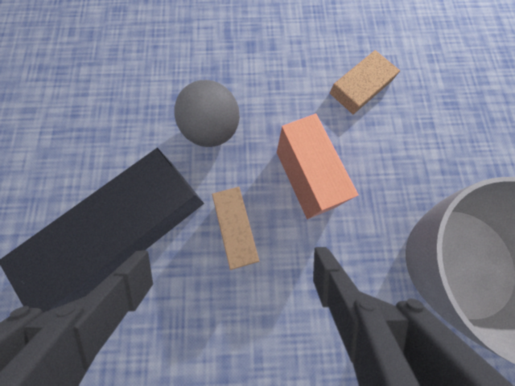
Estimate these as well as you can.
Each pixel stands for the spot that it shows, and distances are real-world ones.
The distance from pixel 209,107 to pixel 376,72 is 6.9in.
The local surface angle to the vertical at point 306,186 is 1°.
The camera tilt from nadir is 14°.
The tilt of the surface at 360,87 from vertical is 90°.
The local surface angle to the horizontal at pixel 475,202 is 72°.
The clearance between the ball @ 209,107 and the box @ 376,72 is 3.9in.
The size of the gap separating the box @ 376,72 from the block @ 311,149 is 2.3in.
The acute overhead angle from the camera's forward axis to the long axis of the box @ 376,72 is 46°.
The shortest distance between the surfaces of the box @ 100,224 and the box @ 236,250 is 0.5in.
